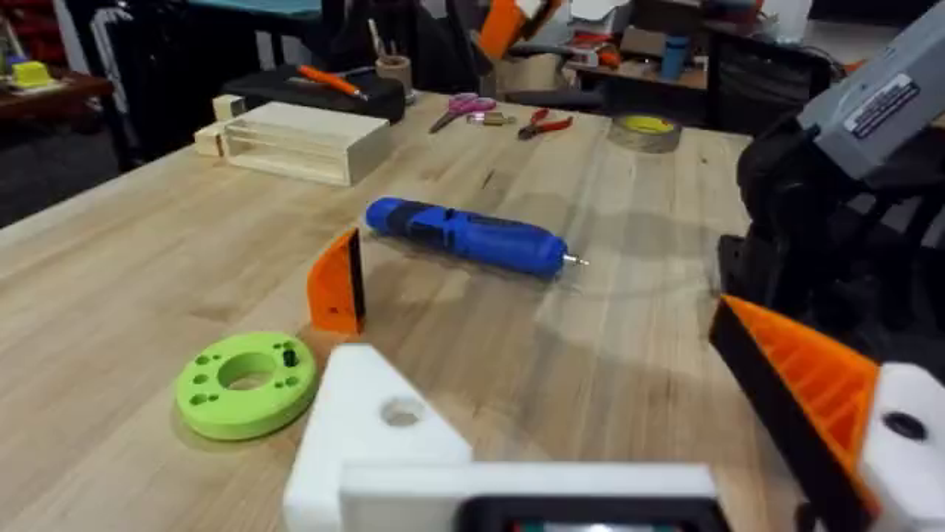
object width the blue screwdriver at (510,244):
1.6 in.
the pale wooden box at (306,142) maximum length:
8.3 in.
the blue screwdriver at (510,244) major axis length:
8.9 in.
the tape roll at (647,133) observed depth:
31.1 in.
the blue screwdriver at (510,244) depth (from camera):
19.2 in.
